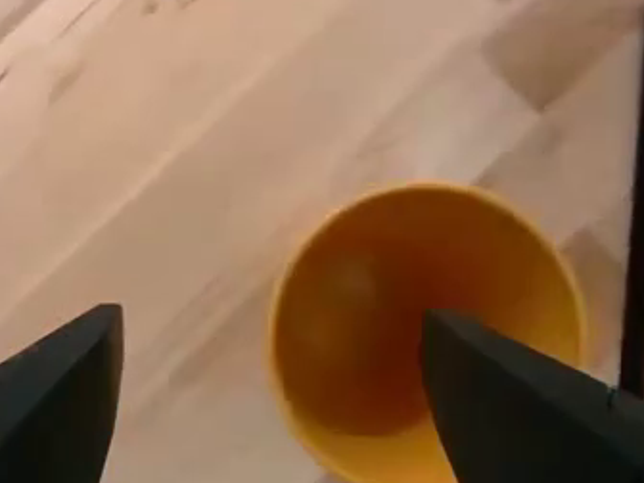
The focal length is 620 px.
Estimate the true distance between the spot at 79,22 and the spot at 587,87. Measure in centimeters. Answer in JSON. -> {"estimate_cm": 21.6}
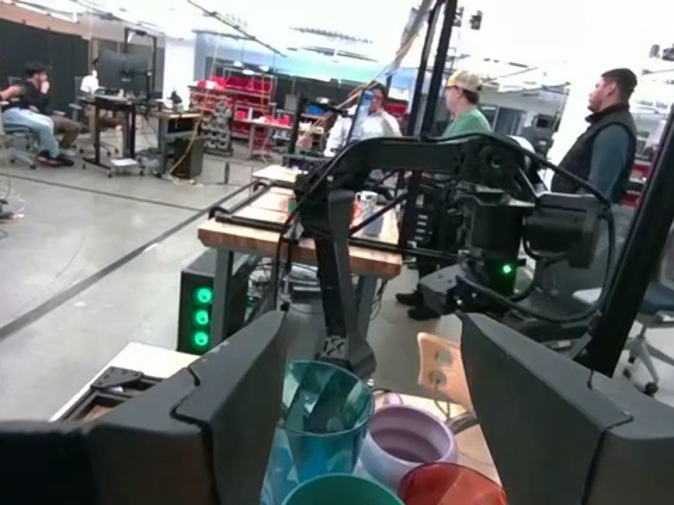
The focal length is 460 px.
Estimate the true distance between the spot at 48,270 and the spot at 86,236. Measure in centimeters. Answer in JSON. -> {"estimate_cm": 72.1}
